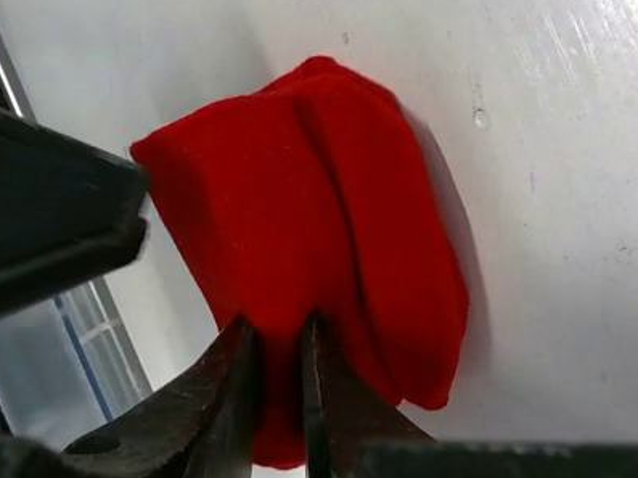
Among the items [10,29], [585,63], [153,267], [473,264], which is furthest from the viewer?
[10,29]

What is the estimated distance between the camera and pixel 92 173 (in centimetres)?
11.1

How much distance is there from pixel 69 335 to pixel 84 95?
18.3 cm

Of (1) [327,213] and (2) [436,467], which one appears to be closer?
(2) [436,467]

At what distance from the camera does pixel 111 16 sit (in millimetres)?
210

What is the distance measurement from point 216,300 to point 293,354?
0.86 inches

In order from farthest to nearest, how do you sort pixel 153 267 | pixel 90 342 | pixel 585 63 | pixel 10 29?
pixel 90 342 → pixel 10 29 → pixel 153 267 → pixel 585 63

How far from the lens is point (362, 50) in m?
0.131

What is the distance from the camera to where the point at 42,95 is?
0.286 metres

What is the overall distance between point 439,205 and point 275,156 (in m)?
0.036

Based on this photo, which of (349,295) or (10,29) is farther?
(10,29)

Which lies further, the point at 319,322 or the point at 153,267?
the point at 153,267

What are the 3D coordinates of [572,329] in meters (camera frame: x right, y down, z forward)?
(0.046, 0.016, 0.115)

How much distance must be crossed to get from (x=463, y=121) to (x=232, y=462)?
72 mm

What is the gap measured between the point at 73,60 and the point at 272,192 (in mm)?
153

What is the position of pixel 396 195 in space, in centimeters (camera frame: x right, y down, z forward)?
(1.6, -0.9, 12.9)

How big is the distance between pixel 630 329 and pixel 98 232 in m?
0.093

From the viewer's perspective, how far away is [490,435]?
0.140 metres

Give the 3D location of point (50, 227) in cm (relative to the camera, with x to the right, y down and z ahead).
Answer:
(-4.6, -0.2, 10.8)

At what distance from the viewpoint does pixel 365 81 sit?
0.431 ft

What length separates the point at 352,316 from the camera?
14.0cm

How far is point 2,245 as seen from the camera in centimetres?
10.5

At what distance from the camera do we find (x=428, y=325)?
132 millimetres
